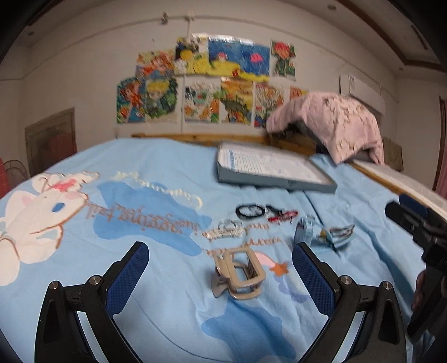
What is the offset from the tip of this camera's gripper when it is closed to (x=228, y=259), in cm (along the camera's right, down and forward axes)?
(0.9, 3.7, 4.9)

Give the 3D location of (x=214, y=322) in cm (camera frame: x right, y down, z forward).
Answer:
(-0.6, 12.1, 13.1)

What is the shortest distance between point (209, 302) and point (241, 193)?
27.6 cm

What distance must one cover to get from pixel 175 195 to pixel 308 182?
0.322 metres

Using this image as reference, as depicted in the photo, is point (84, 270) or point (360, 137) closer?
point (84, 270)

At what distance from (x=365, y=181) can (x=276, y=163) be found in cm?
33.5

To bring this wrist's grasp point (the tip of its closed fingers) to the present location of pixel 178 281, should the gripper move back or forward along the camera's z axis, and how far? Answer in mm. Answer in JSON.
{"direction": "forward", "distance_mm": 34}

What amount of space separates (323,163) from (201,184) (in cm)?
51.1

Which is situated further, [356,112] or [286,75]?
[286,75]

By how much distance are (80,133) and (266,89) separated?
1627 mm

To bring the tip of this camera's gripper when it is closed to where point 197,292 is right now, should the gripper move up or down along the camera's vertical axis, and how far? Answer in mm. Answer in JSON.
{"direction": "down", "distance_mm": 69}

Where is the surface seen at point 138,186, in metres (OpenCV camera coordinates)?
(-0.152, -0.015, 0.293)

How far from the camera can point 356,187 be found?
408 millimetres

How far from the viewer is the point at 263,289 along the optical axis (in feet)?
0.536

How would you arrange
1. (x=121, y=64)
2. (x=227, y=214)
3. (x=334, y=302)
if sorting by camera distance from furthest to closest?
1. (x=121, y=64)
2. (x=227, y=214)
3. (x=334, y=302)

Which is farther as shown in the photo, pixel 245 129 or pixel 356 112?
pixel 245 129

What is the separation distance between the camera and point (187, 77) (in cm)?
105.2

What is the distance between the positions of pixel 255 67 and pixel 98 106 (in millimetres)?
1311

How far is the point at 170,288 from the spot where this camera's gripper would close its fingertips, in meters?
0.084

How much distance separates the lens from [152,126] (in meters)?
1.175

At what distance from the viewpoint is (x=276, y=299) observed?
14.9cm

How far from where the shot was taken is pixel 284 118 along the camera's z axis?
38.63 inches

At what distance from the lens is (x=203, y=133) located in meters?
1.260

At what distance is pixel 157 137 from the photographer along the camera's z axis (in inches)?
47.00

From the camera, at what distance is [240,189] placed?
0.414 meters

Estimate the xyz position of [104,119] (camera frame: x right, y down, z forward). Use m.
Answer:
(-0.946, -0.607, 1.069)

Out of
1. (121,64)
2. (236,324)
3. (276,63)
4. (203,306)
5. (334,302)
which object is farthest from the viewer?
(276,63)
